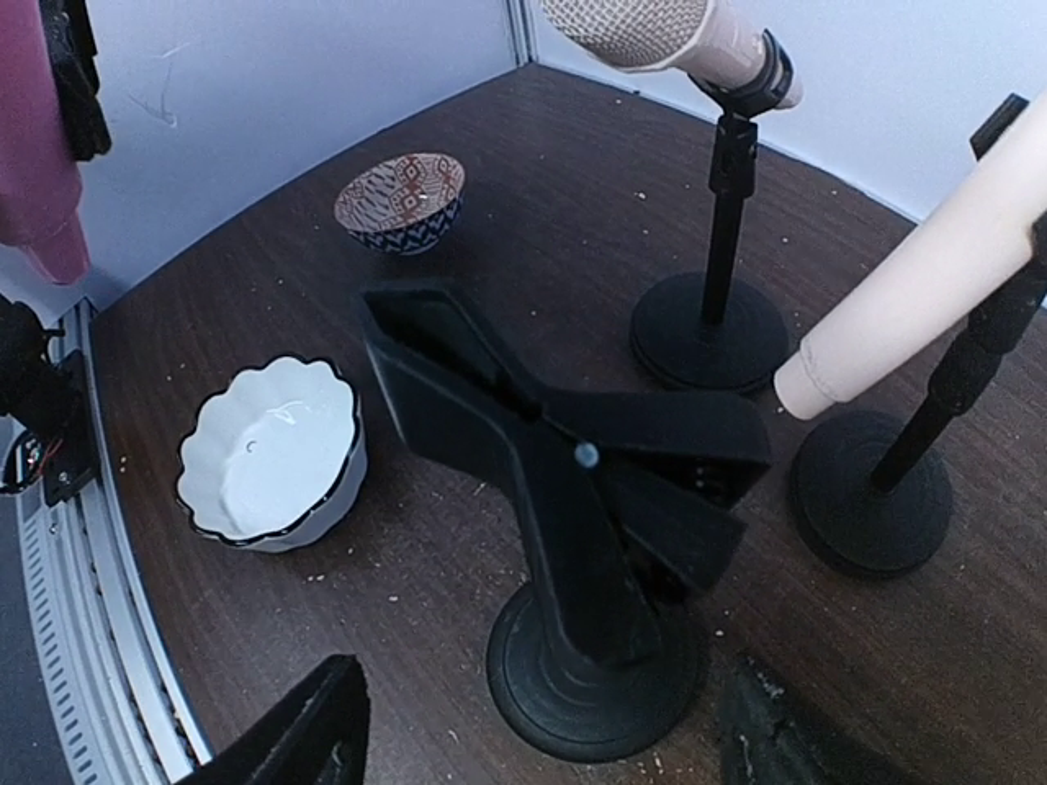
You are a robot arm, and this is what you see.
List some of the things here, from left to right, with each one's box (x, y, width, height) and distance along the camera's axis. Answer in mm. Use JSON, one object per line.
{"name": "white scalloped bowl", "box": [177, 357, 189, 196], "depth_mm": 352}
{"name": "patterned bowl", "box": [334, 152, 131, 103], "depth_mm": 500}
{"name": "black plastic clamp holder", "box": [362, 283, 409, 479], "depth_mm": 82}
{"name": "black round stand", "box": [486, 584, 222, 180], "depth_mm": 234}
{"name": "white mesh microphone", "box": [541, 0, 261, 108], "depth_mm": 139}
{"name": "black round stand", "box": [630, 273, 159, 121], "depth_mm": 363}
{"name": "white cylindrical tube", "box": [774, 93, 273, 327], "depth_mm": 122}
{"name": "black round stand", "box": [790, 412, 162, 167], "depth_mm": 268}

